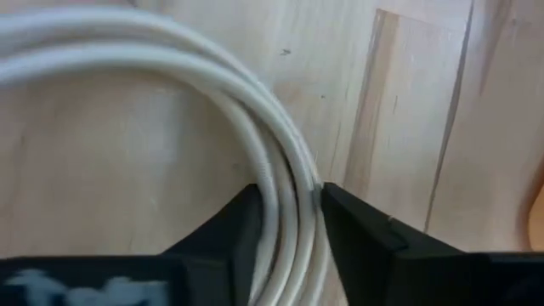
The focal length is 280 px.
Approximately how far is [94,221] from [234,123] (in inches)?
2.33

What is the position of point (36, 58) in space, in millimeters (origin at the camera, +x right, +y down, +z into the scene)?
(-69, -28, 80)

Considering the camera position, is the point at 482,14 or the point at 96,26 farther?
the point at 482,14

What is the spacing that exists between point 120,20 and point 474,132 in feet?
0.463

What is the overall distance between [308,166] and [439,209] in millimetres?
64

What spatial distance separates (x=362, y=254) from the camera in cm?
7.5

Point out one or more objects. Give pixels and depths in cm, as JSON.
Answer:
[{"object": "beige coil", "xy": [285, 178], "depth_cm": 10.1}]

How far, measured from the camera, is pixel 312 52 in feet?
0.340

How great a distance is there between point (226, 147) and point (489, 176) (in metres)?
0.115

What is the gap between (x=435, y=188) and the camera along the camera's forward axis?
0.117m

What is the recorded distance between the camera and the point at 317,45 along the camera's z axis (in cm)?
10.4

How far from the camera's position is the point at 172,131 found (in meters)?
0.095

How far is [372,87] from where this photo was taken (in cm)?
10.9

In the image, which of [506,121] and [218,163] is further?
[506,121]

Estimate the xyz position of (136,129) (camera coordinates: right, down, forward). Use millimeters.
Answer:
(-46, -8, 93)

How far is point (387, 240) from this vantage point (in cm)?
6.6

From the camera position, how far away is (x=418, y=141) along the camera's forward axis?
11.4cm
